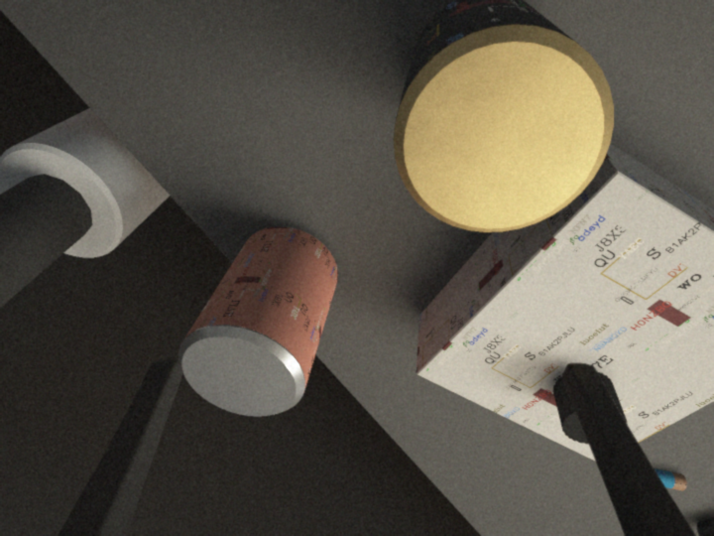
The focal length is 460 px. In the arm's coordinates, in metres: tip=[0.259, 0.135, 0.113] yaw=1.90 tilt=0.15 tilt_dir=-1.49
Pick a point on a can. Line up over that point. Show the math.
Can: at (500, 117)
Spot straight below the gripper: (411, 120)
Offset right in the picture: about 0.032 m
Offset up in the picture: about 0.039 m
Picture right, in the arm's axes = (cos(yaw), sin(yaw)) = (cos(1.90), sin(1.90)) = (-0.323, 0.946)
Picture up, in the arm's axes = (-sin(yaw), cos(yaw)) = (-0.946, -0.323)
Move = offset right * picture right + offset up * picture up = 0.032 * (-0.323, 0.946) + 0.039 * (-0.946, -0.323) = (-0.047, 0.018) m
Target = tip + move = (0.259, 0.135) + (-0.047, 0.018) = (0.212, 0.153) m
Distance to move = sqrt((-0.047)^2 + 0.018^2) = 0.050 m
Lined up already (within 0.02 m)? 0.050 >= 0.02, so no
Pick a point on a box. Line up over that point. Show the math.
Box: at (585, 305)
Spot straight below the gripper: (411, 120)
Offset right in the picture: about 0.105 m
Offset up in the picture: about -0.077 m
Picture right, in the arm's axes = (cos(yaw), sin(yaw)) = (cos(1.90), sin(1.90)) = (-0.323, 0.946)
Picture up, in the arm's axes = (-sin(yaw), cos(yaw)) = (-0.946, -0.323)
Move = offset right * picture right + offset up * picture up = 0.105 * (-0.323, 0.946) + (-0.077) * (-0.946, -0.323) = (0.039, 0.124) m
Target = tip + move = (0.259, 0.135) + (0.039, 0.124) = (0.298, 0.259) m
Distance to move = sqrt(0.039^2 + 0.124^2) = 0.130 m
Lined up already (within 0.02 m)? 0.130 >= 0.02, so no
